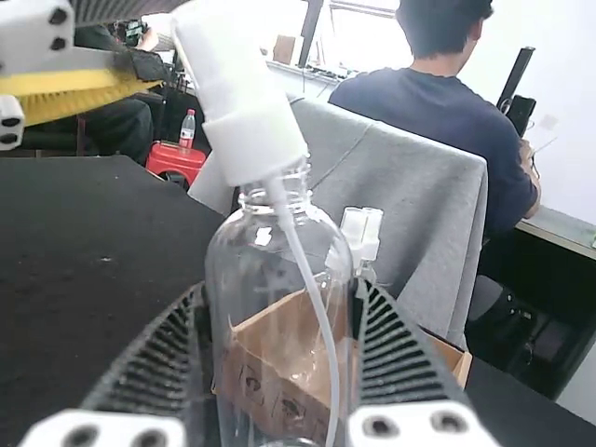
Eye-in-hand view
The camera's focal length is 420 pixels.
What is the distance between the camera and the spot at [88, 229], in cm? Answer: 46.5 centimeters.
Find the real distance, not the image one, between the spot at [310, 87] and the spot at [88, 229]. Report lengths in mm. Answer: 1340 millimeters.
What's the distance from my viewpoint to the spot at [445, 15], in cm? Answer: 78.5 centimeters.
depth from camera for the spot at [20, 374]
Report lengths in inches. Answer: 10.7 inches.
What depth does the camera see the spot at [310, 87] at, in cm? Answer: 166.1 centimeters.
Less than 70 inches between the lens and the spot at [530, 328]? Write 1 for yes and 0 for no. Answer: 1
